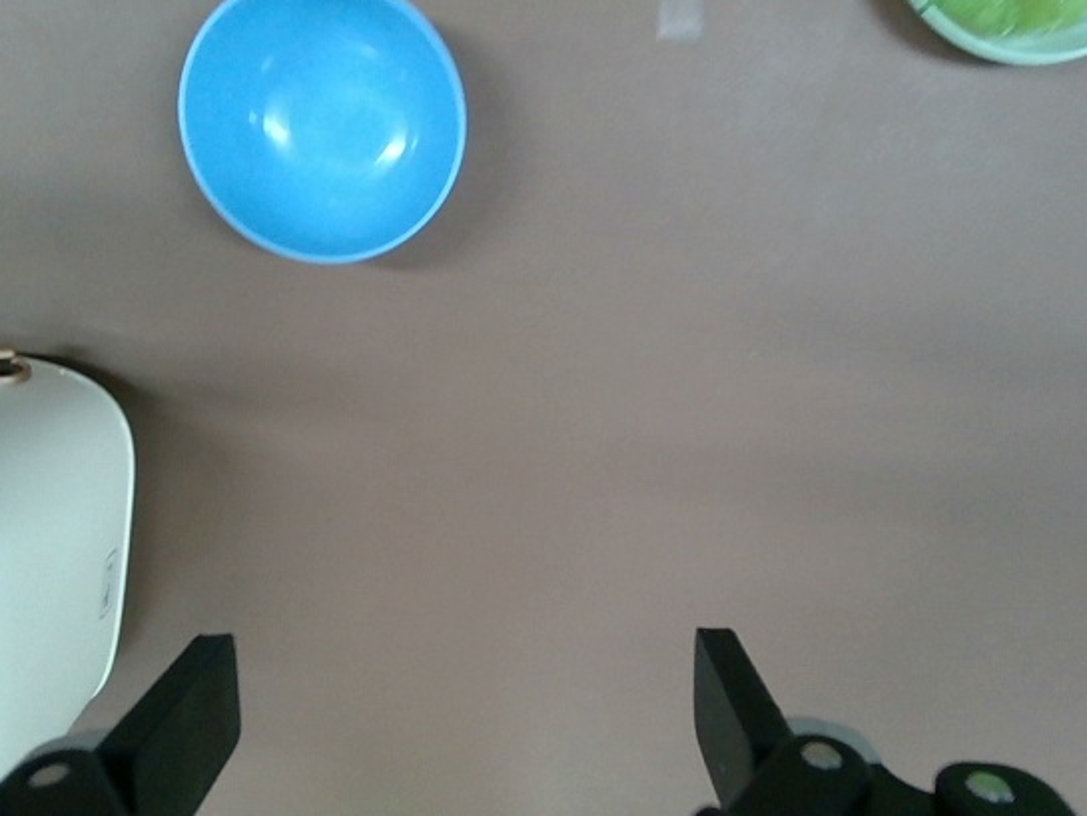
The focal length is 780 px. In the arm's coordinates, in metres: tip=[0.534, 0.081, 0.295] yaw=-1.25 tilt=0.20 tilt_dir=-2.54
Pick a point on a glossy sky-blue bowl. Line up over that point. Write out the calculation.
Glossy sky-blue bowl: at (320, 114)
Spot straight below the gripper: (471, 318)
Error right in the picture ≈ -0.074 m
Error up in the picture ≈ 0.116 m
Picture right, in the arm's axes = (cos(yaw), sin(yaw)) = (cos(-1.25), sin(-1.25)) = (0.315, -0.949)
Picture up, in the arm's axes = (-sin(yaw), cos(yaw)) = (0.949, 0.315)
Move = error right × picture right + error up × picture up = -0.074 × (0.315, -0.949) + 0.116 × (0.949, 0.315) = (0.087, 0.107) m
Goal = tip + move = (0.534, 0.081) + (0.087, 0.107) = (0.621, 0.188) m
Length of the move = √(0.087² + 0.107²) = 0.138 m
Lined up before the move (within 0.02 m)? 0.138 ≥ 0.02, so no
